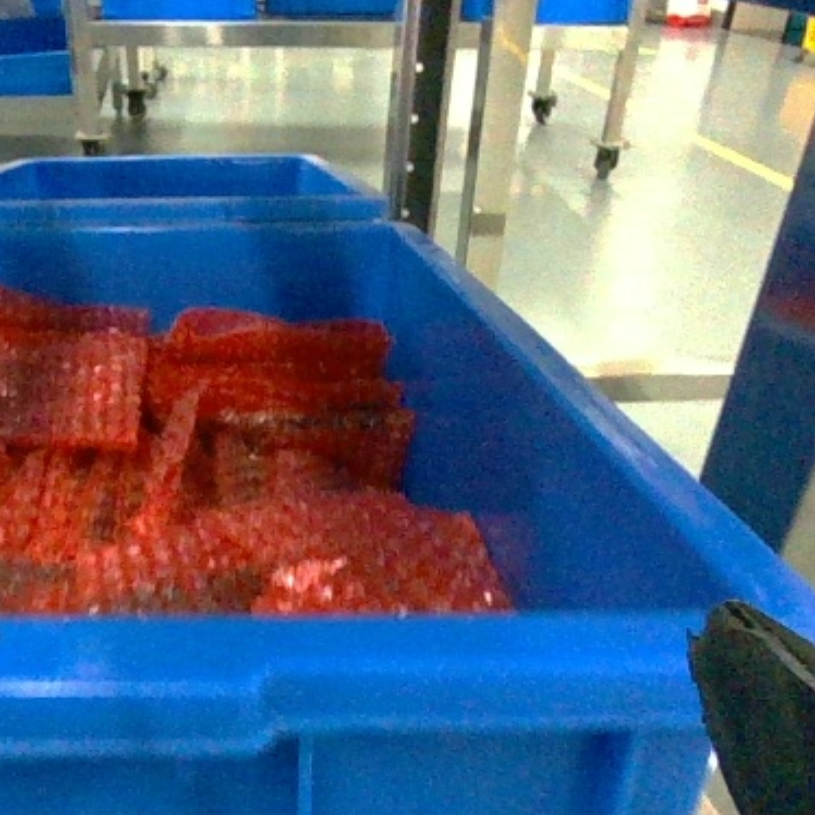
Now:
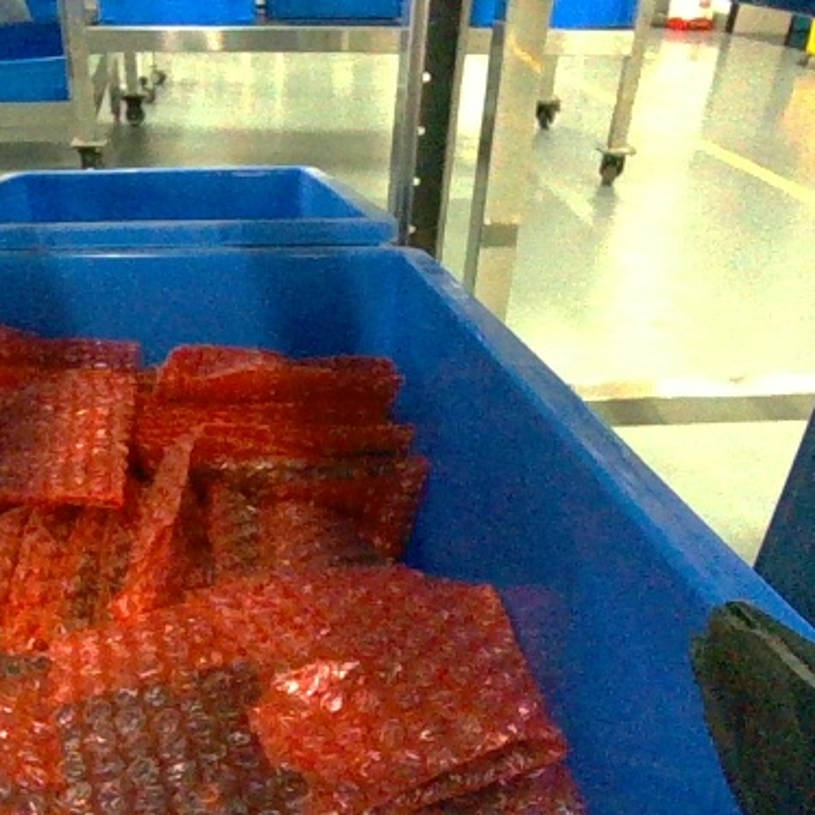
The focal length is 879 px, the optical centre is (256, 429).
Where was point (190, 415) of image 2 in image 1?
[197, 372]
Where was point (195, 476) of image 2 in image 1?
[201, 427]
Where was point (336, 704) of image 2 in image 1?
[327, 593]
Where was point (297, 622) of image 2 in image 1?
[294, 530]
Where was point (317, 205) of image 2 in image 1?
[315, 187]
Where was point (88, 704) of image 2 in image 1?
[111, 599]
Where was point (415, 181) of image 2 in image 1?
[408, 167]
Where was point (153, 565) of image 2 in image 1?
[166, 493]
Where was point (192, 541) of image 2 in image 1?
[200, 483]
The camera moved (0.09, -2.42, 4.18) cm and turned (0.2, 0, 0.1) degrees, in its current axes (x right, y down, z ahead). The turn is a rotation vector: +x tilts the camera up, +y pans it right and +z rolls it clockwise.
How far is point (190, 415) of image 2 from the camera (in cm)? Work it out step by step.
In image 1: (197, 372)
Lens distortion: small
Without the rotation = (197, 372) rotated by (-0.2, 0, -0.1) degrees = (197, 375)
Shift in y = 375 − 415 = -40 px
Pixels from centre = 375 − 429 = -54 px
Depth = (focal length × move down − pixels from centre × move ahead) / shift = (879 × (-2.42) − (-54) × 4.18) / (-40) = (-2127.18 − (-225.72)) / (-40) = -1901.46 / (-40) = 47.5 cm
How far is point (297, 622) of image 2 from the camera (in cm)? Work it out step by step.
In image 1: (294, 530)
Lens distortion: small
Without the rotation = (294, 530) rotated by (-0.2, 0, -0.1) degrees = (294, 533)
Shift in y = 533 − 622 = -89 px
Pixels from centre = 533 − 429 = 104 px
Depth = (focal length × move down − pixels from centre × move ahead) / shift = (879 × (-2.42) − 104 × 4.18) / (-89) = (-2127.18 − 434.72) / (-89) = -2561.9 / (-89) = 28.8 cm
